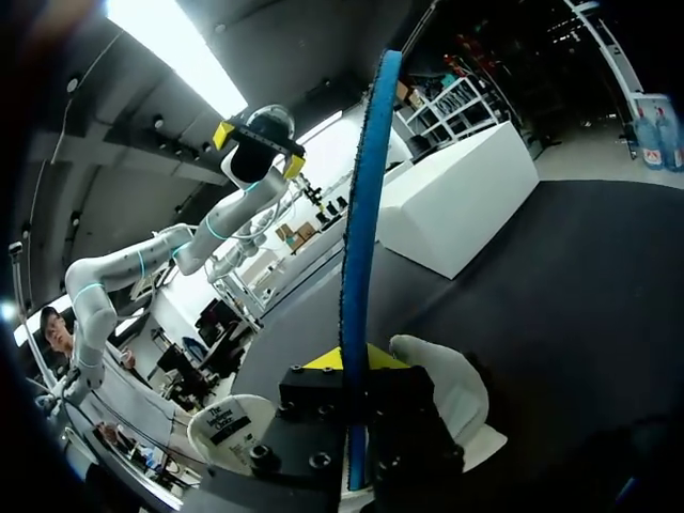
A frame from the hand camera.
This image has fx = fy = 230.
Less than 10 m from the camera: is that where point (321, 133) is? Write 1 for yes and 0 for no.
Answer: 1
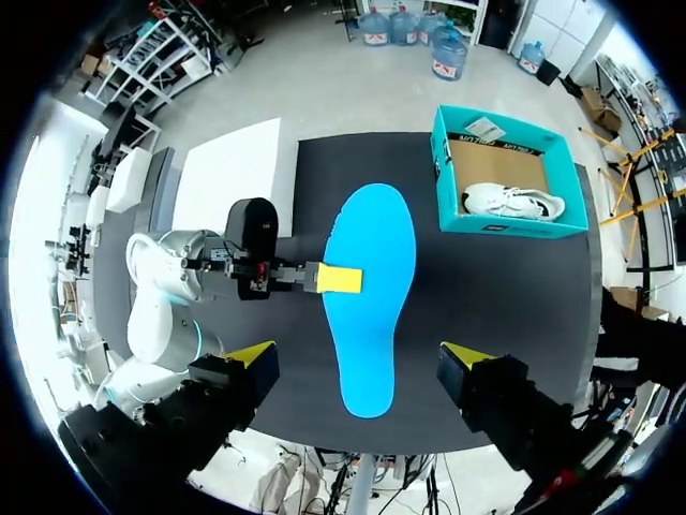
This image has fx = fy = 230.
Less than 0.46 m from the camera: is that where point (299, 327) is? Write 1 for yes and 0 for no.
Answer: 0
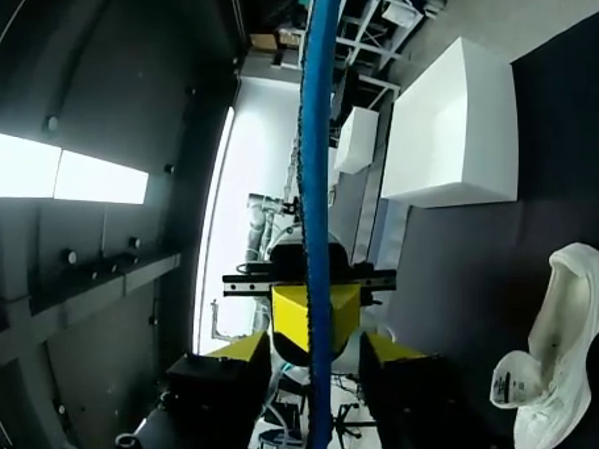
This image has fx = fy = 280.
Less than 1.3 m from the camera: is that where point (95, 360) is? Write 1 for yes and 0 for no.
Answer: 0
